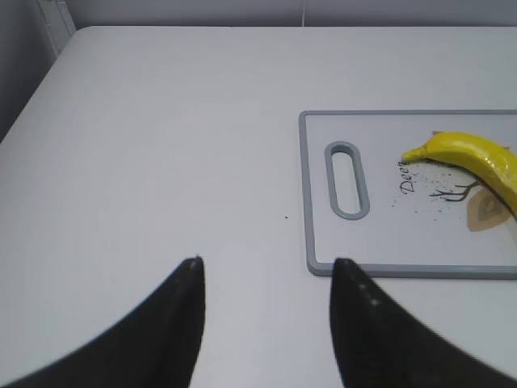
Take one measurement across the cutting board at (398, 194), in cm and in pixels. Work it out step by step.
Physical size: about 19.9 cm
Edge pixels: (303, 194), (493, 194)
Size in pixels = 493 - 303 = 190 px
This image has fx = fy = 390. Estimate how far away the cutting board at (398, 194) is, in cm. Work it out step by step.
Depth = focal length * physical size / size in pixels = 390 * 19.9 / 190 = 40.8 cm
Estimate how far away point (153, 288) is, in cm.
9.6
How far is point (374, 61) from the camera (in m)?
0.600
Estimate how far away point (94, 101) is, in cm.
57.2
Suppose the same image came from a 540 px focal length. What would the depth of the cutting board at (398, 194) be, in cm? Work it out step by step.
Depth = focal length * physical size / size in pixels = 540 * 19.9 / 190 = 56.6 cm
